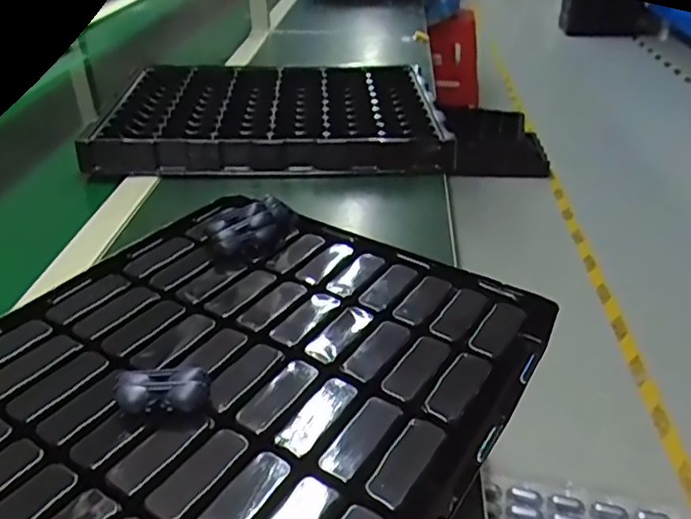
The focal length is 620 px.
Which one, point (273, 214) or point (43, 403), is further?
point (273, 214)

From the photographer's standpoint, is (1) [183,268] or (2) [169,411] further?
(1) [183,268]

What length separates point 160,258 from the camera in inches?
20.73

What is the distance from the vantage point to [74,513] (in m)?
0.321

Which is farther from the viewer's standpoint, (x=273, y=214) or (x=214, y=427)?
(x=273, y=214)

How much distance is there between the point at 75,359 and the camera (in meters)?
0.422

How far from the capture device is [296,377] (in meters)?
0.406

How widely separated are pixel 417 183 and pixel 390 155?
0.048 meters

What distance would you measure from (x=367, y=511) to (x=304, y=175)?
1.628 ft

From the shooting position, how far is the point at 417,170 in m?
0.775

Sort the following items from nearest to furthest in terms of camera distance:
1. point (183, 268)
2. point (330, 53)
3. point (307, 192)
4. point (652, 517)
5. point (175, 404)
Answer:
point (175, 404)
point (183, 268)
point (307, 192)
point (652, 517)
point (330, 53)

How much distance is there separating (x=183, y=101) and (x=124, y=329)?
1.685 feet

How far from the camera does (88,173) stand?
0.751 m

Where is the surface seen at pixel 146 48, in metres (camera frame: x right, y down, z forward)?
(-0.483, -0.512, 1.495)

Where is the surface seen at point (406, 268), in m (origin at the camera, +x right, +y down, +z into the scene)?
(0.051, 0.008, 0.515)

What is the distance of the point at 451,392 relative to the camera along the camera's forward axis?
0.394 meters

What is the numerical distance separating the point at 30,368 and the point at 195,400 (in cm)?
12.6

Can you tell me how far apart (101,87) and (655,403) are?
1.504m

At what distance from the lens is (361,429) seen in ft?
1.209

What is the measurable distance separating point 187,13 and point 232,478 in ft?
4.543

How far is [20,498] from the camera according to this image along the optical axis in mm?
328

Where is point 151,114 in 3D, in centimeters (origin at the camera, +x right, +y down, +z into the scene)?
(-28.0, -20.9, 88.7)

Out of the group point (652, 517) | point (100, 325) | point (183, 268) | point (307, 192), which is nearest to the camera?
point (100, 325)
